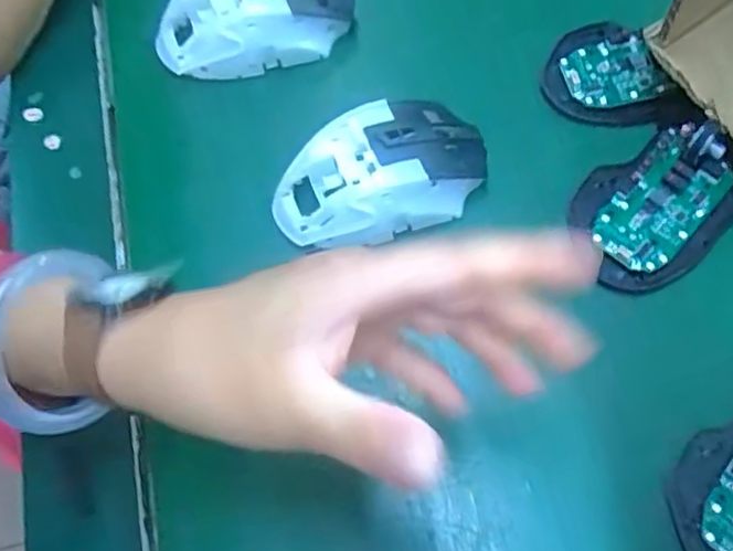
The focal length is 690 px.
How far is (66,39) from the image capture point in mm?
496

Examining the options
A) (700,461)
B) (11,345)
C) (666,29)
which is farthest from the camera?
(666,29)

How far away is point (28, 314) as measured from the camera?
26.2cm

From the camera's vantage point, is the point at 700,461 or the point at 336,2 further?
the point at 336,2

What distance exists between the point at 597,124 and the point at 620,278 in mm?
102

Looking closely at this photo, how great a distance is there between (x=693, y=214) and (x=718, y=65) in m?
0.085

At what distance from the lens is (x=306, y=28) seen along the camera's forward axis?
417 mm

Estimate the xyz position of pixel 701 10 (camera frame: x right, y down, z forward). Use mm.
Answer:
(188, -148, 370)

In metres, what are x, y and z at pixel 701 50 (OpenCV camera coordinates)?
(0.186, -0.125, 0.366)

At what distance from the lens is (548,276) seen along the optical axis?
0.214 metres

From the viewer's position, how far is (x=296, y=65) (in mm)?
432

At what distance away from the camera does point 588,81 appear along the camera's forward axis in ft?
1.313

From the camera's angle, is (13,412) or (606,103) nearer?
(13,412)

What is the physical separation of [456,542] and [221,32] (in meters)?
0.304

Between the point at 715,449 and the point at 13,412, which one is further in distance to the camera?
the point at 715,449

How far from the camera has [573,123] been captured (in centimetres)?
39.7

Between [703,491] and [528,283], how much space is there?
16.2cm

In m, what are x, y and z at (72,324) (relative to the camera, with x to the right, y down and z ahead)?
(-0.093, 0.017, 0.237)

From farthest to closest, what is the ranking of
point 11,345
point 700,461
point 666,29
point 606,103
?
point 606,103 > point 666,29 > point 700,461 > point 11,345

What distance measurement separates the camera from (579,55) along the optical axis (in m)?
0.406

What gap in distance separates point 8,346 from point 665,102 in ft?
1.154

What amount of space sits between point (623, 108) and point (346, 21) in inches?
6.91

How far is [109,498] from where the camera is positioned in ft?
1.077
